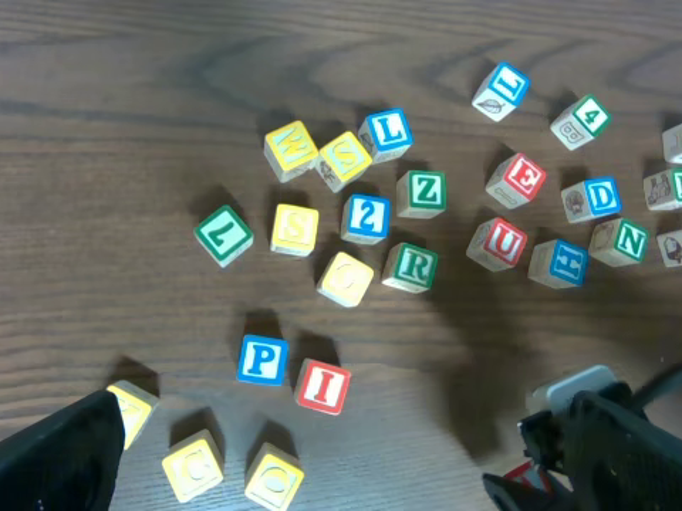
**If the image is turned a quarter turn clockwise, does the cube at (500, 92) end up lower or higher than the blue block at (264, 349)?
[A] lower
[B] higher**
[A] lower

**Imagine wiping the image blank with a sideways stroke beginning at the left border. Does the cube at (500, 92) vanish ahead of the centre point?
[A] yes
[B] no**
[B] no

